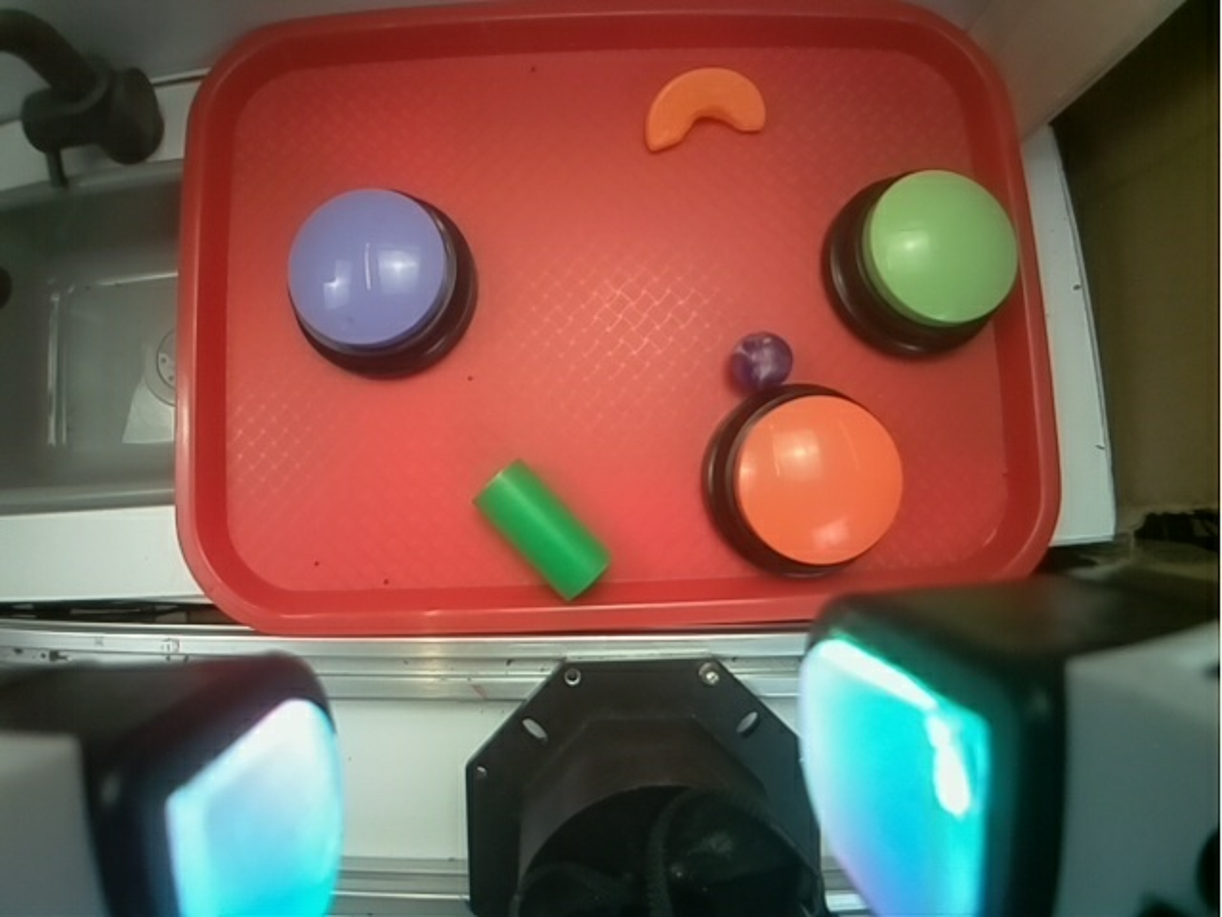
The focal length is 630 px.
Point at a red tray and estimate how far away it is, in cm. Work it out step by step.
Pixel: (230, 572)
Endpoints: (181, 326), (1040, 303)
Size in the image = sqrt((1040 - 181)^2 + (326 - 303)^2) = 859 px
Actual size: about 41.2 cm
Depth = focal length * actual size / size in the image = 630 * 41.2 / 859 = 30.2 cm
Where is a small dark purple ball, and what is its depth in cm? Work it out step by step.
Pixel: (762, 356)
Endpoints: (732, 362), (791, 362)
Size in the image = 791 - 732 = 59 px
Actual size: about 2.6 cm
Depth = focal length * actual size / size in the image = 630 * 2.6 / 59 = 27.8 cm
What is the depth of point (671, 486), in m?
0.296
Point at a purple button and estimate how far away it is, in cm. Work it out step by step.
Pixel: (373, 276)
Endpoints: (380, 190), (380, 375)
Size in the image = 375 - 190 = 185 px
Actual size: about 8.2 cm
Depth = focal length * actual size / size in the image = 630 * 8.2 / 185 = 27.9 cm
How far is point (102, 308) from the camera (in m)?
0.304
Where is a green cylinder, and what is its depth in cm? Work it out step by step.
Pixel: (547, 530)
Endpoints: (491, 478), (595, 582)
Size in the image = sqrt((595 - 491)^2 + (582 - 478)^2) = 147 px
Actual size: about 6.4 cm
Depth = focal length * actual size / size in the image = 630 * 6.4 / 147 = 27.4 cm
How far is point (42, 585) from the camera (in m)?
0.292
